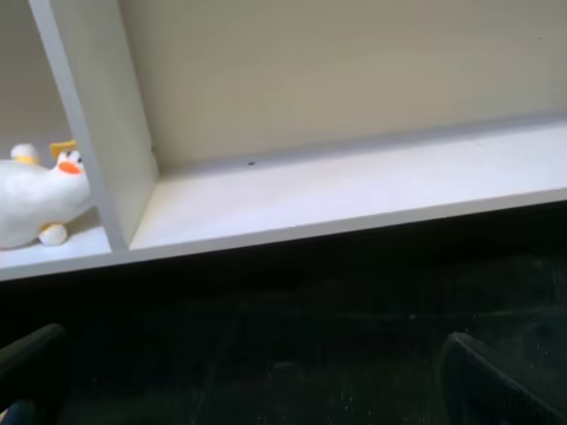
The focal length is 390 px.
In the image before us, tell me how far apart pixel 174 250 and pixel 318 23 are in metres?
0.302

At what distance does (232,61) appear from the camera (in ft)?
1.431

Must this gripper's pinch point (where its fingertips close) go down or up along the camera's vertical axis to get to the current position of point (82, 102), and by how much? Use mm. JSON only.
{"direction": "up", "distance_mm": 109}

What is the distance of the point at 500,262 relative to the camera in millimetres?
387

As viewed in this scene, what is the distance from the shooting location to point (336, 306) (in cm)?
35.2

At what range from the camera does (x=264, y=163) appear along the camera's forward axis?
452 millimetres

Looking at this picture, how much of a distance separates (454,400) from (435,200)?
26.0 centimetres

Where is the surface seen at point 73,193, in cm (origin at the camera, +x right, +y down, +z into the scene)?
(-18.0, -1.7, 31.8)

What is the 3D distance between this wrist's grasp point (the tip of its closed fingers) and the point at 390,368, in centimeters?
22.5

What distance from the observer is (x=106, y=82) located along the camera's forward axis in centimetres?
32.0

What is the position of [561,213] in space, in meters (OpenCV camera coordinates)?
(0.310, 0.001, 0.453)

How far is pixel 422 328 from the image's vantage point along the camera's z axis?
1.054 feet

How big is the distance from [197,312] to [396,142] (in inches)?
11.86

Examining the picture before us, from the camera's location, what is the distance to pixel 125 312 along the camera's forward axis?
0.365 metres

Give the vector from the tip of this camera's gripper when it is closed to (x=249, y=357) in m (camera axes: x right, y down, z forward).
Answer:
(-0.020, 0.085, 0.208)

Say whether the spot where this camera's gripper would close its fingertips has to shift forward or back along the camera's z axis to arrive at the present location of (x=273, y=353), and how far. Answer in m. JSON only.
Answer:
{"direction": "forward", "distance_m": 0.209}

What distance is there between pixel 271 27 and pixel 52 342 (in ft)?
1.378

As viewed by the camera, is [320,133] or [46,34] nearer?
[46,34]

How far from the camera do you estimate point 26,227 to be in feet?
1.027

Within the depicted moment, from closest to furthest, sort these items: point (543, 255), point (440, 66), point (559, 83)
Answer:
point (543, 255)
point (440, 66)
point (559, 83)

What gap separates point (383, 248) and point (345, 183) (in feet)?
0.302

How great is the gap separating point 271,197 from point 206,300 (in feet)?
0.388

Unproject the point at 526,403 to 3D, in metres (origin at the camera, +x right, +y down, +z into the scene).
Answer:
(0.044, 0.035, 0.073)

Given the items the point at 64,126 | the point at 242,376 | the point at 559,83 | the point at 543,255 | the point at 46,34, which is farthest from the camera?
the point at 559,83

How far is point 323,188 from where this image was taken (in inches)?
14.79

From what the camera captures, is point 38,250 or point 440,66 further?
point 440,66

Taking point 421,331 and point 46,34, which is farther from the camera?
point 421,331
